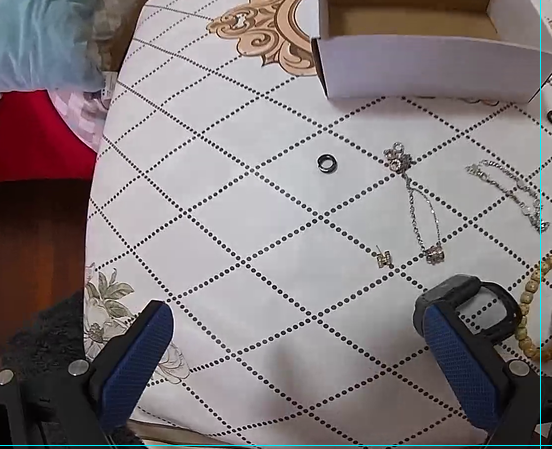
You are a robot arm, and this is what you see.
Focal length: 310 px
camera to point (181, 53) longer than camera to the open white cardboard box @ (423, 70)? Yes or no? yes
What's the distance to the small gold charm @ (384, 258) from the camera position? Roughly 18.9 cm from the viewpoint.
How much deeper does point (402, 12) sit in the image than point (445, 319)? The gap is 12.5 cm.
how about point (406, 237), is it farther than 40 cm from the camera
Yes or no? no
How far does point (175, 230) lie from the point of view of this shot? It's 23.4 cm away.
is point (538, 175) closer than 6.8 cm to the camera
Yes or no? no
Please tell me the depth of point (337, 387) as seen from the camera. Approximately 18.2 cm.
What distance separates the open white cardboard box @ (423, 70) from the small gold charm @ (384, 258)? The distance is about 13.1 cm.
